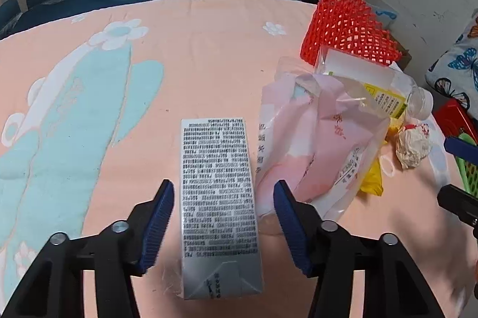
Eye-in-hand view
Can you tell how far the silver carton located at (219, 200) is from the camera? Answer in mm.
108 mm
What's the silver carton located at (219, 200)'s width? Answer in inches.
1.5 in
